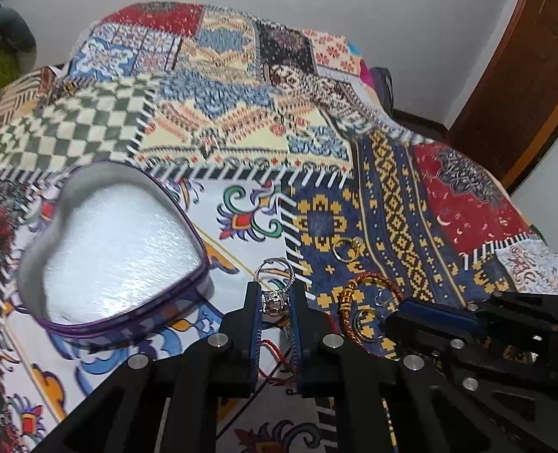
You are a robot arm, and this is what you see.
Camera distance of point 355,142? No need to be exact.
About 0.22 metres
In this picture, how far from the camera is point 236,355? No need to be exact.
About 0.08 metres
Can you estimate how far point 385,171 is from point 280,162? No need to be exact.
About 0.10 metres
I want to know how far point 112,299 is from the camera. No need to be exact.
About 0.10 metres
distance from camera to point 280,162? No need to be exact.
About 0.19 metres
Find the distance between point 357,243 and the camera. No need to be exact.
About 0.19 metres
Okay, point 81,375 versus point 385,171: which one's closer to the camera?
Point 81,375
